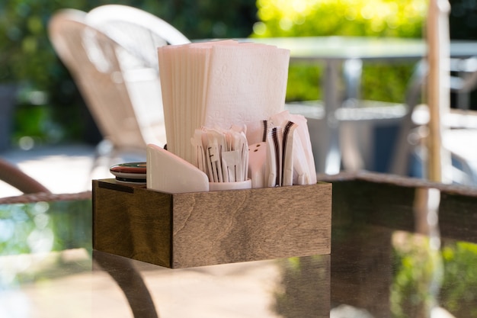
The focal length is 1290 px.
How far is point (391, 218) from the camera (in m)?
1.668
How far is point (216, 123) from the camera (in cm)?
136.5
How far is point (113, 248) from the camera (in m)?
1.406
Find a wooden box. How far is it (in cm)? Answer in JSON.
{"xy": [212, 223], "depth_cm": 132.9}
